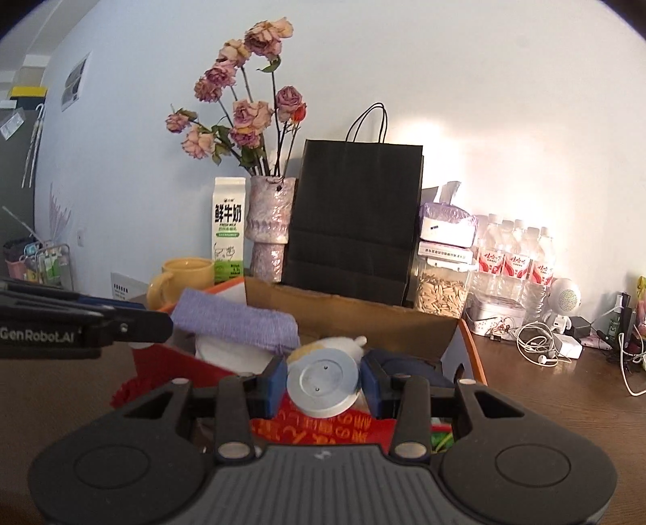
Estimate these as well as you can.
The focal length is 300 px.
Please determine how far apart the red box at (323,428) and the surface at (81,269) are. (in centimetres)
That's roughly 171.5 centimetres.
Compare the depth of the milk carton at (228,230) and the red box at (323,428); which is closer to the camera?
I'd say the red box.
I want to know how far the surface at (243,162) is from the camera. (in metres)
The surface at (243,162) sits about 0.609 metres away.
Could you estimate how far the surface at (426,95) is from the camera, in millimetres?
About 540 millimetres.
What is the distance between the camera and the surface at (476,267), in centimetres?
Looks like 49.1 centimetres.
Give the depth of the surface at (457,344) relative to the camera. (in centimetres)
The depth is 34.1 centimetres.
